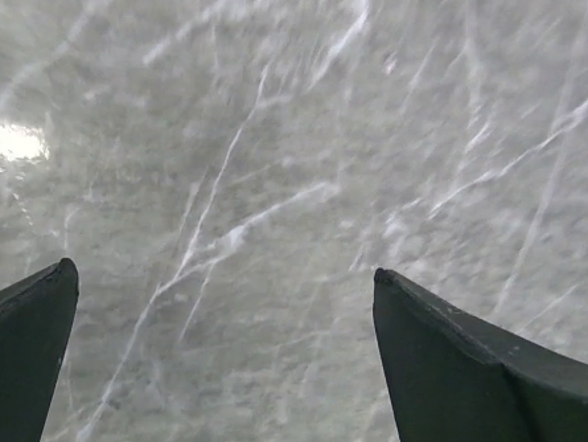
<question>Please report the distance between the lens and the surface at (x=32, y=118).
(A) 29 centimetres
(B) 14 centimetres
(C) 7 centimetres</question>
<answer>A</answer>
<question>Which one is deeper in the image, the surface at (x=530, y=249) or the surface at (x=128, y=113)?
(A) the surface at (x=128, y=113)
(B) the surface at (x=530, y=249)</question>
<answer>B</answer>
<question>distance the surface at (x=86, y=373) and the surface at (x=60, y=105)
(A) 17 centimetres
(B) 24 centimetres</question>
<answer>A</answer>
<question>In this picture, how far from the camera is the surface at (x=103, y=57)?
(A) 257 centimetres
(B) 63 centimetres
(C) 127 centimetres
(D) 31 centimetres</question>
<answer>D</answer>
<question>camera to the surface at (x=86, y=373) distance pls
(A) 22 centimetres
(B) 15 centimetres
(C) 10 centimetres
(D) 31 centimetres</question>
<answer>D</answer>
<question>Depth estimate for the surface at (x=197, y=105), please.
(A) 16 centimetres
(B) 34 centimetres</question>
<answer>B</answer>
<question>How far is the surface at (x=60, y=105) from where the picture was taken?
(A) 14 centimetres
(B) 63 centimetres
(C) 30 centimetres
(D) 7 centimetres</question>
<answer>C</answer>
